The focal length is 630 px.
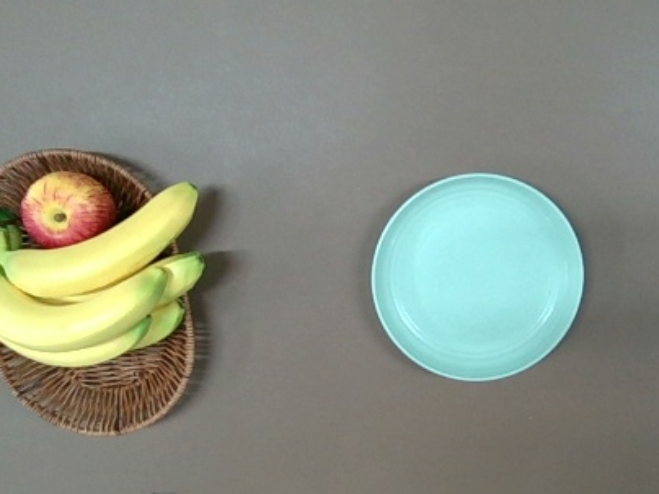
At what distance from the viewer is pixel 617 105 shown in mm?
568

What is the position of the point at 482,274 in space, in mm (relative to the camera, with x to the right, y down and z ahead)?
(148, 27, 602)

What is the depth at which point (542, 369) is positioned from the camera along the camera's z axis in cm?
60.8

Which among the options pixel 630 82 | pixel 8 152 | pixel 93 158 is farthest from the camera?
pixel 8 152

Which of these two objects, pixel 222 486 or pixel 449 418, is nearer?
pixel 449 418

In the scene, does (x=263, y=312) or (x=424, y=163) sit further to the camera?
(x=263, y=312)

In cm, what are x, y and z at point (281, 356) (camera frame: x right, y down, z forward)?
(-4.8, 11.2, 64.6)

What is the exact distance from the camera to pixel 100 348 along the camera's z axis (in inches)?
22.59

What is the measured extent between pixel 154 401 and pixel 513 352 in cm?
35.9

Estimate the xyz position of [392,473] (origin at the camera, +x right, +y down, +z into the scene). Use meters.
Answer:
(0.066, 0.239, 0.646)

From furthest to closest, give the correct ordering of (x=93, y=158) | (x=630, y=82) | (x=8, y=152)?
(x=8, y=152), (x=93, y=158), (x=630, y=82)

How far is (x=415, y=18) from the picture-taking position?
58.4 centimetres

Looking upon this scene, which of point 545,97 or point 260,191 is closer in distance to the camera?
point 545,97

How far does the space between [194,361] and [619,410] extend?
1.430 feet

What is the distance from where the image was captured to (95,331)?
0.55 meters

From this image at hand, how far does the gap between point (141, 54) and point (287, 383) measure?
0.34 meters

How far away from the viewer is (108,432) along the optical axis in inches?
25.33

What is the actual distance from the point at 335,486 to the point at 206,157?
14.20 inches

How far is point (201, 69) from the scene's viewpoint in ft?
2.03

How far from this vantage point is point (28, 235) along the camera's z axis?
1.981 ft

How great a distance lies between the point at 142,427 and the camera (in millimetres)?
677

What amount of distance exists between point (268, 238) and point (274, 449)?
222 millimetres

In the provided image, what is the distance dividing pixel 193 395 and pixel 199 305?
96 mm
